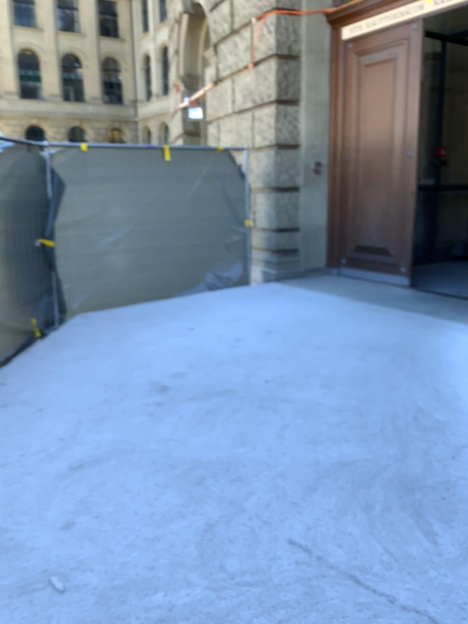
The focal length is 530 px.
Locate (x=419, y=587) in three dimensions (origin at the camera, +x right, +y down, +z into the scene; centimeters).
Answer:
(64, 96, 182)

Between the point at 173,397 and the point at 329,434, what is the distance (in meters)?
1.05

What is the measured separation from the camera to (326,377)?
3561mm

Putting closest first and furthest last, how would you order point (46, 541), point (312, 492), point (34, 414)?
point (46, 541)
point (312, 492)
point (34, 414)

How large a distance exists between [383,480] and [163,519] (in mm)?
1002

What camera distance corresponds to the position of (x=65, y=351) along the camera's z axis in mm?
4359

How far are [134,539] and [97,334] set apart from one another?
2.92 metres

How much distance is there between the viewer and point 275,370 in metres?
3.73

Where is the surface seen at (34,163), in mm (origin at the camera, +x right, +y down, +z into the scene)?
(-1882, -1376, 4926)

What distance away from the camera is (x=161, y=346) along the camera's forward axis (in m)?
4.35

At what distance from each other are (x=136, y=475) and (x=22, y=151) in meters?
3.50

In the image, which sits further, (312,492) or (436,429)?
(436,429)

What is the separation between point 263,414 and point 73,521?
1.25m

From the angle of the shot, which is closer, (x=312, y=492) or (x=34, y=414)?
(x=312, y=492)

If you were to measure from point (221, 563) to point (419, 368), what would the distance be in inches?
85.9

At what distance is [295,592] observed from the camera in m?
1.82

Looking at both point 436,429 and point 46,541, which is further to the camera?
point 436,429

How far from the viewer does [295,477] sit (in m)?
2.45

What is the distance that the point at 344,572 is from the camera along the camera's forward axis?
190 cm

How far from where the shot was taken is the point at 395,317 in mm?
4730

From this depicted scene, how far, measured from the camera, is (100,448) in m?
2.77

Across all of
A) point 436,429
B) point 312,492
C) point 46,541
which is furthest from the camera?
point 436,429

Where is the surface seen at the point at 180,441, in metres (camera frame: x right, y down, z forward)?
(-0.29, 0.70, 2.81)
